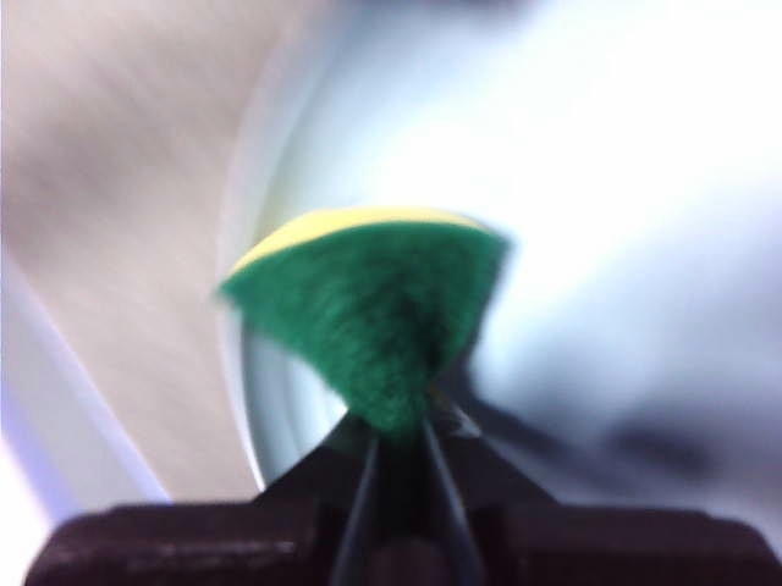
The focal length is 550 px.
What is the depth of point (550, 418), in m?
0.145
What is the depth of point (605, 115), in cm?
12.6
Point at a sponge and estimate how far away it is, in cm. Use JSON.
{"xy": [375, 293], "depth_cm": 13.1}
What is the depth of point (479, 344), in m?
0.146
